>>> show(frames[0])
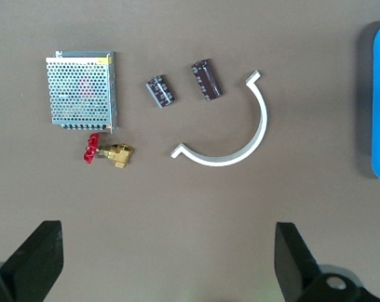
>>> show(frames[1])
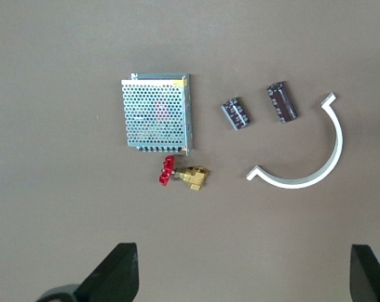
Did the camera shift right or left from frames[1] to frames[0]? Right.
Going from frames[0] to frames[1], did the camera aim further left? Yes.
